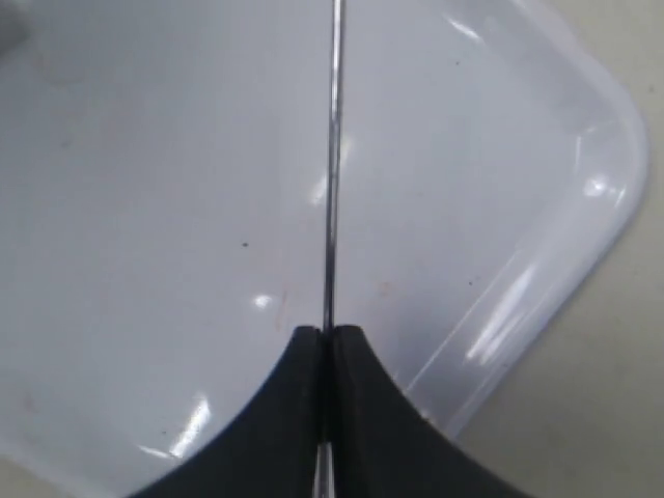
Q1. The surface at (424, 402) — depth (cm)? Leave out the unit.
A1. 17.2

Q2. The surface at (400, 343) — depth (cm)? Leave out the unit.
A2. 17.0

Q3. The surface at (242, 392) — depth (cm)? Leave out the unit.
A3. 16.3

Q4. The surface at (541, 327) — depth (cm)? Leave out the unit.
A4. 17.1

Q5. The surface at (355, 367) — depth (cm)? Leave out the unit.
A5. 9.4

Q6. The surface at (271, 300) — depth (cm)? Leave out the unit.
A6. 16.0

